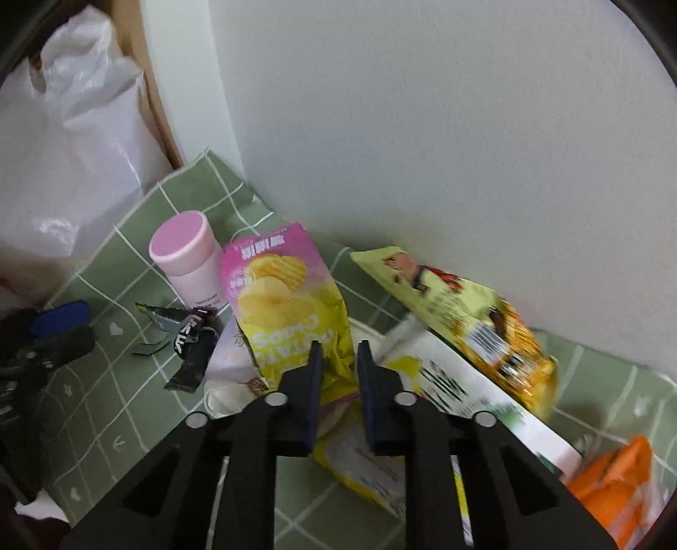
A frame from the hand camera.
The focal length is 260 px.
Q1. Depth of the spot at x=530, y=396 minus depth of the spot at x=519, y=465? No need to be exact.
A1. About 0.05 meters.

Q2. Who is nearer to the camera, the spot at x=283, y=428 or the spot at x=456, y=342?
A2. The spot at x=283, y=428.

Q3. How far away does the spot at x=458, y=200 sit from the point where this was shot? No need to be exact.
A3. About 0.12 meters.

Q4. camera to the spot at x=457, y=436 distance pls
No need to be exact.
A4. About 0.06 meters.

